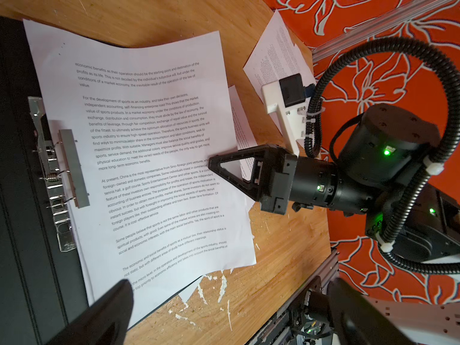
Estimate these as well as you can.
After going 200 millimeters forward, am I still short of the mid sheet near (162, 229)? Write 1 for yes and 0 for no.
0
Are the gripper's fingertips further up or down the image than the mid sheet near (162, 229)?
down
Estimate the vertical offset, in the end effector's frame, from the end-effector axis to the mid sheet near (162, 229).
93 millimeters down
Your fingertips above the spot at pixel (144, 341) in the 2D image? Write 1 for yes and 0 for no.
1
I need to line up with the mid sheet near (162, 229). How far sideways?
85 millimeters to the left
